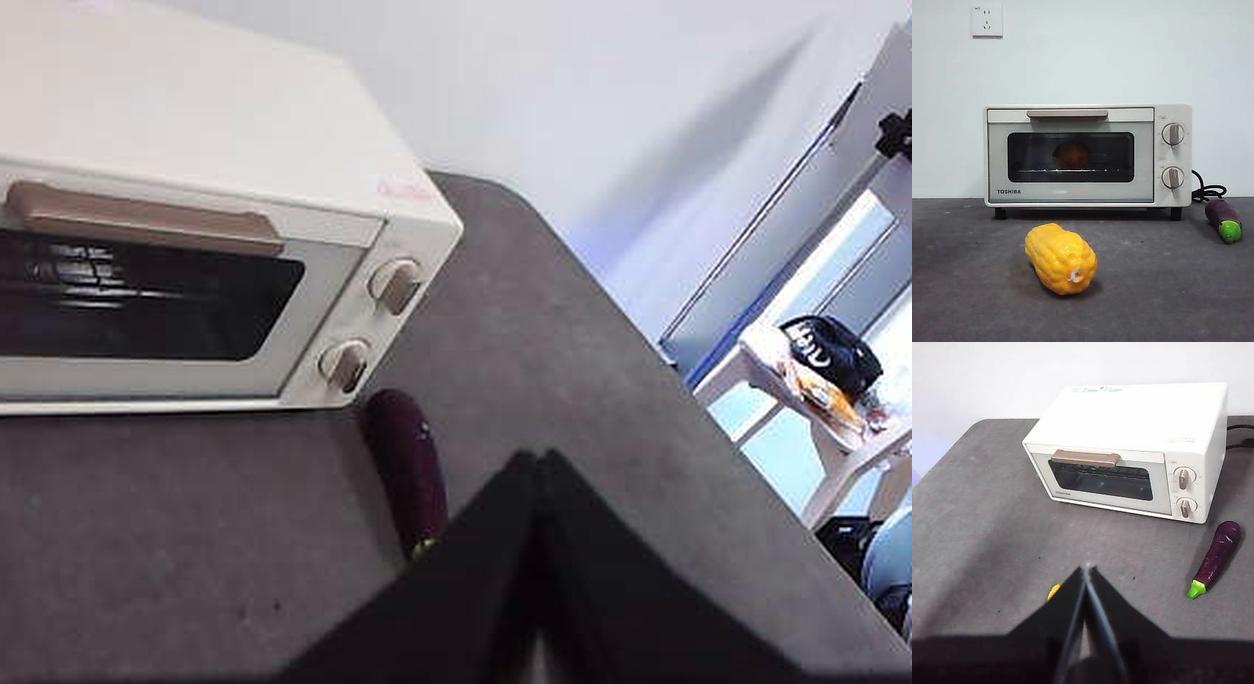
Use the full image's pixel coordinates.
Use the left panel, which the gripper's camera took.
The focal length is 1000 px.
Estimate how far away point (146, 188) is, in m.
0.50
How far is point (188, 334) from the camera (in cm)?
59.8
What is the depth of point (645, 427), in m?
1.01
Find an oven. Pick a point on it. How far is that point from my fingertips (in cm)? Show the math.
Where the fingertips would meet: at (543, 523), depth ~ 12.3 cm
Oven: at (102, 190), depth ~ 48.6 cm
Ahead = object depth - fingertip depth = 48.6 - 12.3 = 36.3 cm
Right of the fingertips ~ -21.0 cm
Down from the fingertips ~ -7.4 cm
Distance = sqrt(ahead**2 + right**2 + down**2) = sqrt(36.3**2 + (-21.0)**2 + (-7.4)**2) = 42.6 cm
